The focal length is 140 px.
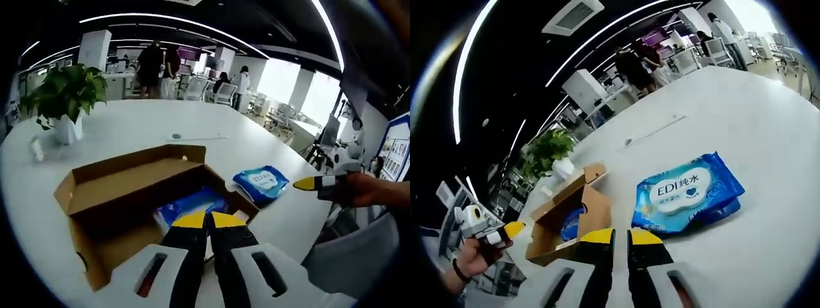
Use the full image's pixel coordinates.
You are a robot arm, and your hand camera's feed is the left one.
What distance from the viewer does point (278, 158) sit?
60.3cm

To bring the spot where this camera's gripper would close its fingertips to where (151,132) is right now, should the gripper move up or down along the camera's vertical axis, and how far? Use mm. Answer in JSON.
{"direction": "up", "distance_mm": 135}

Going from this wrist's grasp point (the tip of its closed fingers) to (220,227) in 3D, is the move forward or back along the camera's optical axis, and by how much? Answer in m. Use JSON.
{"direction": "back", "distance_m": 0.044}

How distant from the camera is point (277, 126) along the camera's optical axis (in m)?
3.81

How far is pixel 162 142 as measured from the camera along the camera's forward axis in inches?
18.95

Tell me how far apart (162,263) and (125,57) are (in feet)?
21.59

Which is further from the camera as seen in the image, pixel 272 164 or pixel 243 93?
pixel 243 93

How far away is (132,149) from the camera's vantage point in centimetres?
40.2

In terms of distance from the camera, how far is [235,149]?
566 millimetres

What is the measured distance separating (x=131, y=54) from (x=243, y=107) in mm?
5354

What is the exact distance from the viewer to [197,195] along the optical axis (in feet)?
0.83

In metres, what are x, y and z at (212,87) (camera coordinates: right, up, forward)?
(0.064, 1.682, 3.181)

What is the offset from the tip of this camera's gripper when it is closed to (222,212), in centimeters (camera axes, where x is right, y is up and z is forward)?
(2.7, -6.2, 11.5)

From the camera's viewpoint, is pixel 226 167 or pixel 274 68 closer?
pixel 226 167

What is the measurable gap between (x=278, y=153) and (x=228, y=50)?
22.457 ft

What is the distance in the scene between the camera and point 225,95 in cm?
297.9

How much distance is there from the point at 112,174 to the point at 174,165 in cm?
17.0

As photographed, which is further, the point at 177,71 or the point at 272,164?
the point at 177,71

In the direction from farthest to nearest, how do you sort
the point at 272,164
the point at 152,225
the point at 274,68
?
1. the point at 274,68
2. the point at 272,164
3. the point at 152,225

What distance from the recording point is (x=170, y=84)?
8.129ft

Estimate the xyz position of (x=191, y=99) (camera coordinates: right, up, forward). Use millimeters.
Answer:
(-370, 1066, 2530)

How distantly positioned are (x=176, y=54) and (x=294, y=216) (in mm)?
3021

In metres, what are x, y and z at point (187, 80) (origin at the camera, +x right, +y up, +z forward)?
(-0.586, 1.885, 3.152)

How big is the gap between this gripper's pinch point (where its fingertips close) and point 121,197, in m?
0.15

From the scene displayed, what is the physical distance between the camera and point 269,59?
14.395 ft

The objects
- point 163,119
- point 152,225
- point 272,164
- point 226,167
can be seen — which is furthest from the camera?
point 163,119

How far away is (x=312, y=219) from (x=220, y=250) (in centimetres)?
46.1
